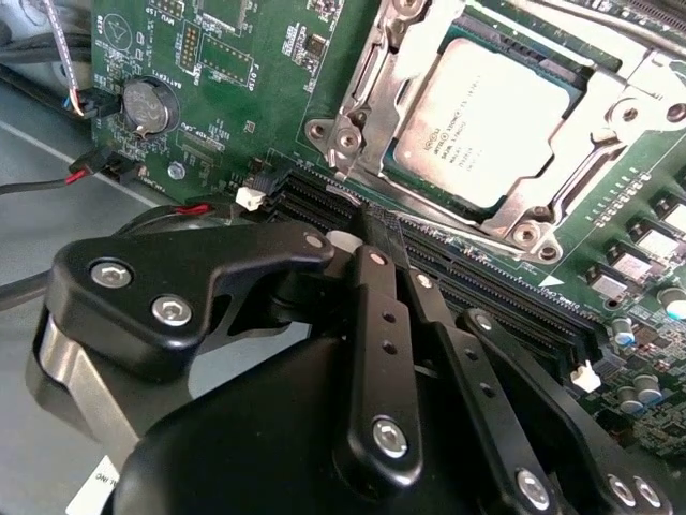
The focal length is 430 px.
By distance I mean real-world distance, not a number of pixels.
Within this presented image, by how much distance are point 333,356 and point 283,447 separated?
25mm

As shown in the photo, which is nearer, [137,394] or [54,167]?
[137,394]

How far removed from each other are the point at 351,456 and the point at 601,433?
0.063 meters

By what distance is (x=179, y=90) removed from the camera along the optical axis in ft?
0.533

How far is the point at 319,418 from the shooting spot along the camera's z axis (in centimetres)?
7.0

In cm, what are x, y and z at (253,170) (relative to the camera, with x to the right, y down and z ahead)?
(-3.6, -3.4, 17.2)

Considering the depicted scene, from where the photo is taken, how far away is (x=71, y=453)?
112mm

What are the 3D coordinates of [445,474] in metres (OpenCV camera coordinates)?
(0.017, 0.037, 0.071)

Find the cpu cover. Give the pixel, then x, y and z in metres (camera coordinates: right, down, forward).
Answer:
(370, 79), at (0.009, -0.055, 0.132)

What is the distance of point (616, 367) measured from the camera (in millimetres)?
147

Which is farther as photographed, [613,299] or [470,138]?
[613,299]

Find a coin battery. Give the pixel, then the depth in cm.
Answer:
(148, 104), 16.3 cm

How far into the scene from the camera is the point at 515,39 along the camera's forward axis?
0.388 ft

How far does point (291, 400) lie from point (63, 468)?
0.264 ft

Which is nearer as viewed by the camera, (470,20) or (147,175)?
(470,20)

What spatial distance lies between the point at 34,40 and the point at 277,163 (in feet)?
0.418

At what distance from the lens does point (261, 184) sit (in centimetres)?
15.0

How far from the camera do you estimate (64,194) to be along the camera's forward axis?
0.176 m

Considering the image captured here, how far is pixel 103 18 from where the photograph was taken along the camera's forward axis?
0.156 metres
